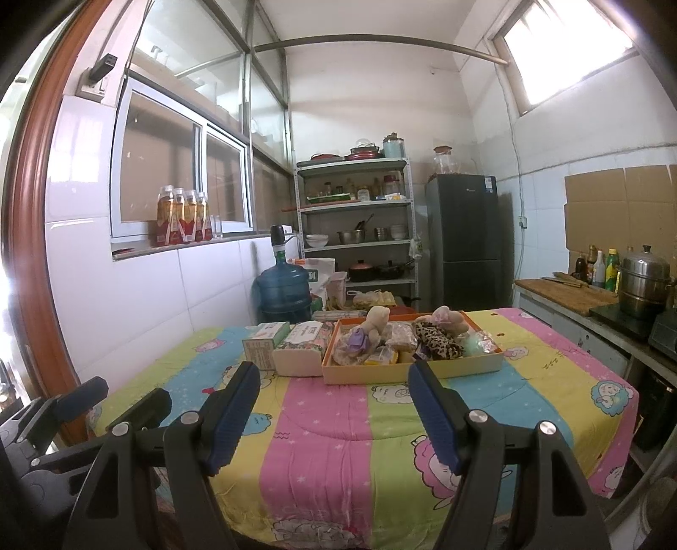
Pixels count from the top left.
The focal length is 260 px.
The surface at (x=250, y=453) or the surface at (x=381, y=200), farther from camera?

The surface at (x=381, y=200)

Find the distance between the surface at (x=478, y=226) and the camera.

6.0 feet

What is the Euclidean distance between the surface at (x=381, y=200) and the surface at (x=478, y=226)?

2.9 feet

Can you tell how far the surface at (x=447, y=98) is from the camera?

6.6 feet

Could you estimate how far the surface at (x=440, y=157) is from the camera?

6.7 feet

Depth of the surface at (x=294, y=117) from the viewer?

7.4 feet

